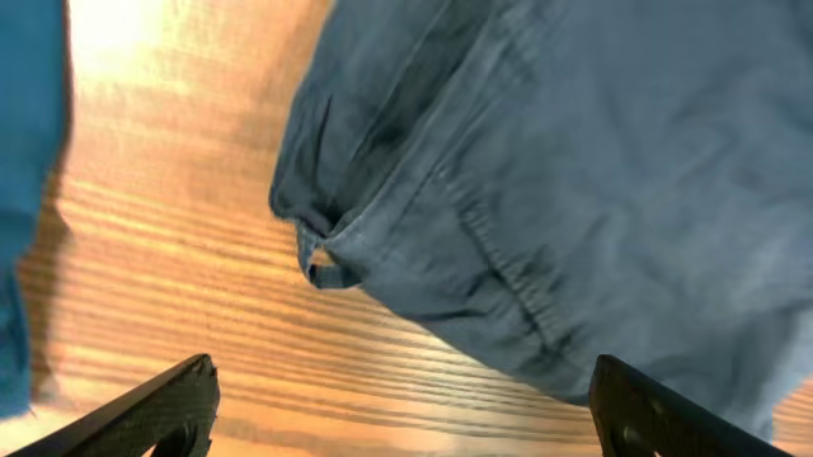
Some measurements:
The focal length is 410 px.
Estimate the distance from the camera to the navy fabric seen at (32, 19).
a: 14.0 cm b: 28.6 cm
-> a
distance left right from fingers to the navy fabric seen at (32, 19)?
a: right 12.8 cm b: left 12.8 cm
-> b
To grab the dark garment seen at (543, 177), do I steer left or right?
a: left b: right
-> b
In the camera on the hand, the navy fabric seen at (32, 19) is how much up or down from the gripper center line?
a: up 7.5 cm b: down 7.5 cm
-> a
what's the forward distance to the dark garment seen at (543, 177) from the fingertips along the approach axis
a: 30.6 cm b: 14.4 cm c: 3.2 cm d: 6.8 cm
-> b
